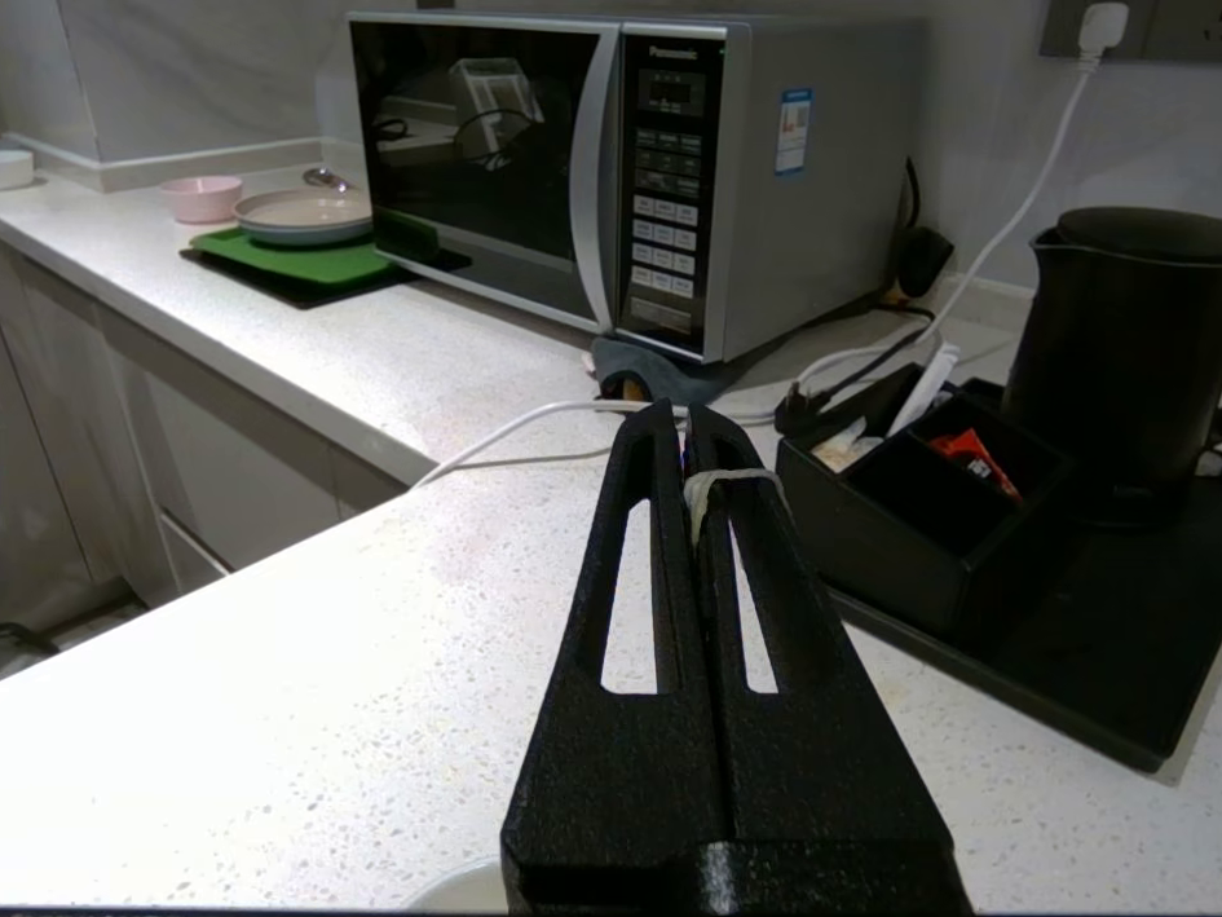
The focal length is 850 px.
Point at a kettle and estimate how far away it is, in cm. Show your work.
Position in the image: (1150, 273)
Opposite edges: (1137, 524), (1195, 215)
Apparent span = √((1195 - 1137)² + (524 - 215)²) = 314 px
Real span ≈ 19.6 cm
Distance from the camera = focal length · real span / apparent span = 850 · 19.6 / 314 = 53.1 cm
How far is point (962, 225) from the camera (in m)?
0.863
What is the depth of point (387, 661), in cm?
44.8
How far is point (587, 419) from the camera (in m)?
0.687
